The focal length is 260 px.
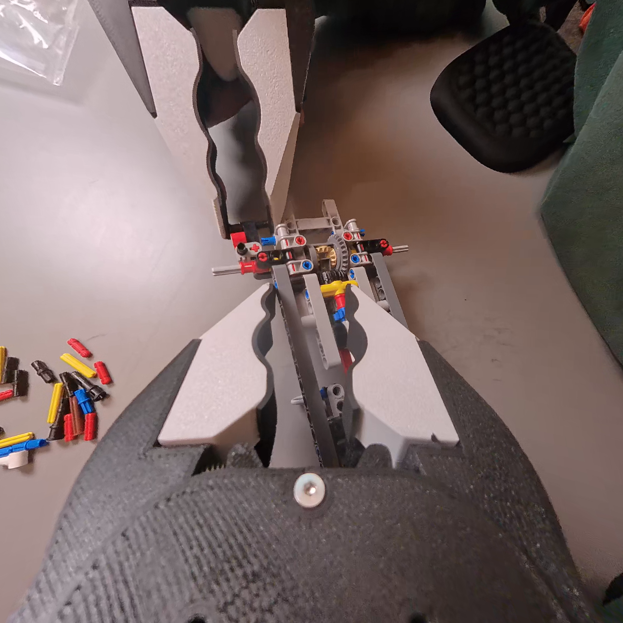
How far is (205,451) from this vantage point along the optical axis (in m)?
0.06

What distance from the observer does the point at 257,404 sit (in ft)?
0.23

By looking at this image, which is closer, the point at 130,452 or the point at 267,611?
the point at 267,611

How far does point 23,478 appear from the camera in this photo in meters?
0.15

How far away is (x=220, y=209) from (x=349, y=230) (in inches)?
3.15

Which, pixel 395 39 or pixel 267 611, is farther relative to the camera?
pixel 395 39

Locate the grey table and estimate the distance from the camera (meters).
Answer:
(117, 236), 0.191 meters

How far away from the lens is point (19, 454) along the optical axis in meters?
0.15

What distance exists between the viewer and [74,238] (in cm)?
18.6

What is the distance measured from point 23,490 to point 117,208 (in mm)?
187

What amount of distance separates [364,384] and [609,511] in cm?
26.2

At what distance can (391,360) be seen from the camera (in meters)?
0.09

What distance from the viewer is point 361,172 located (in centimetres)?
22.9

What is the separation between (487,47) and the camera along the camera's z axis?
252 mm

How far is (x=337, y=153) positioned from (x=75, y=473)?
0.30m

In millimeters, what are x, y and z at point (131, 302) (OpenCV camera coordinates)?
(-125, -6, 182)

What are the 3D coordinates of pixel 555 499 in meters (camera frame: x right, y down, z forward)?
(0.175, 0.135, 0.188)

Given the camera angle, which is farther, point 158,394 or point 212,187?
point 212,187
